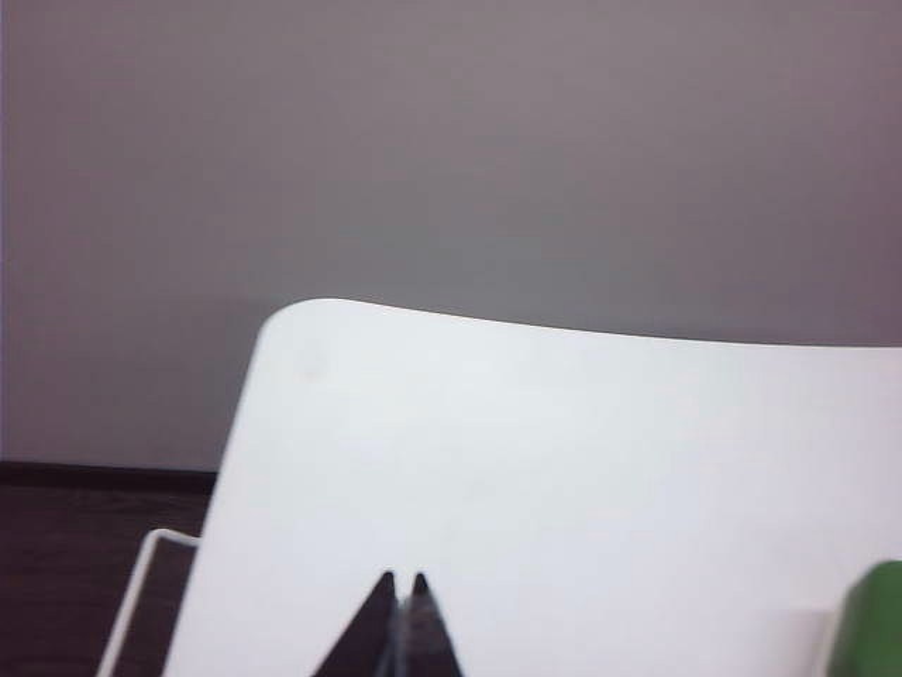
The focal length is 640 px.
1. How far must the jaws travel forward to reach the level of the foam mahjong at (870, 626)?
around 4.6 in
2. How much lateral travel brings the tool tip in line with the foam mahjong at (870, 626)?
right: 7.1 in
